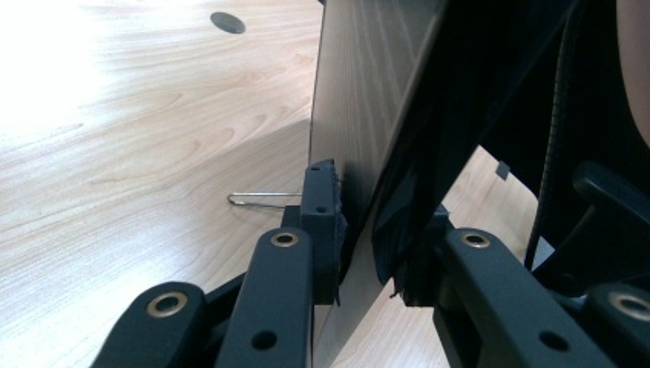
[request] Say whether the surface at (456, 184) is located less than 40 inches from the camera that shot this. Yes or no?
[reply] yes
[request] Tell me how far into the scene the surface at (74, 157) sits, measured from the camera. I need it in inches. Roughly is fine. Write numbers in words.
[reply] ten inches
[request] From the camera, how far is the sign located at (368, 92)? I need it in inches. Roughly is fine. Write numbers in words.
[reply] three inches
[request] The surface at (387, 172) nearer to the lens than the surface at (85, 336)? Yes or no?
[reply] yes
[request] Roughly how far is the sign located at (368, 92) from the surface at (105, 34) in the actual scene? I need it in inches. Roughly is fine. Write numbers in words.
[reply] fifteen inches
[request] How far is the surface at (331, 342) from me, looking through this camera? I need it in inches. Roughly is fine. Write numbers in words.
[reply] six inches
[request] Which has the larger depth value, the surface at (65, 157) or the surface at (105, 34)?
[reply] the surface at (105, 34)
